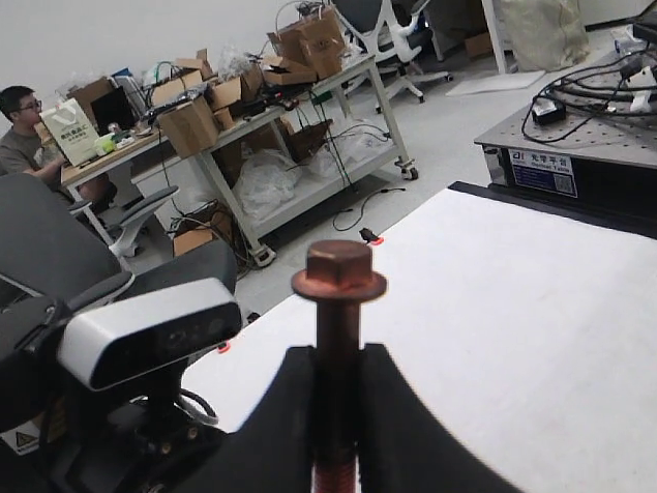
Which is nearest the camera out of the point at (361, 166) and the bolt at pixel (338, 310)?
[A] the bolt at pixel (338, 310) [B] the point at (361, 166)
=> A
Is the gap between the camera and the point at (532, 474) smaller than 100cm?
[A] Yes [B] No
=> A
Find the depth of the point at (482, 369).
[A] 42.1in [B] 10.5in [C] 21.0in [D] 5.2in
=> C
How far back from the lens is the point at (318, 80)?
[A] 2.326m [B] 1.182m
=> A
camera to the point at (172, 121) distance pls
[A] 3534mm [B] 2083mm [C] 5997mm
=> B
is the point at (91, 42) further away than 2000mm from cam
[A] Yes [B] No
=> A
